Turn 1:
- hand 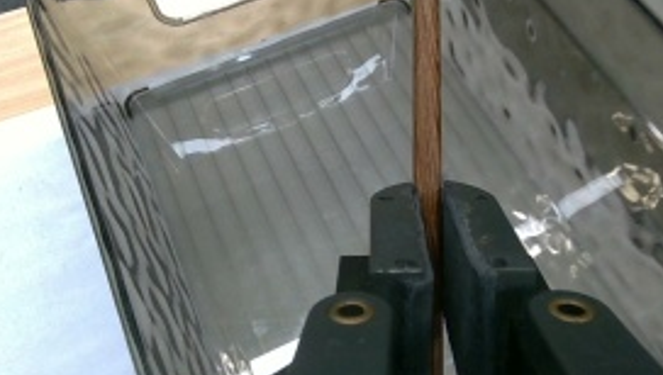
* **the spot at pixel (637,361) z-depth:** 57 mm
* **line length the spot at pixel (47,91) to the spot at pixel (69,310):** 118 mm
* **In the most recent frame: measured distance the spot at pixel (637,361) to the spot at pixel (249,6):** 225 mm
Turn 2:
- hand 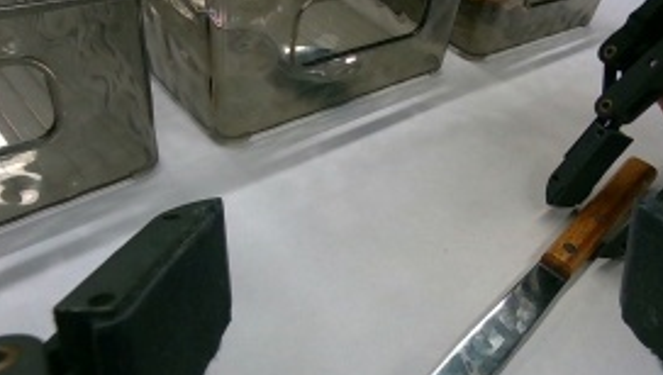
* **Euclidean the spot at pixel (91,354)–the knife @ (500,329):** 146 mm
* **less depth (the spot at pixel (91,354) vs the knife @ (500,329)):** The spot at pixel (91,354)
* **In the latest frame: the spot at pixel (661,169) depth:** 265 mm
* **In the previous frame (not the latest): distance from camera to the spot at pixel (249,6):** 244 mm
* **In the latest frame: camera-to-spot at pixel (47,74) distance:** 169 mm
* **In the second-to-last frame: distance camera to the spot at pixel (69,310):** 218 mm
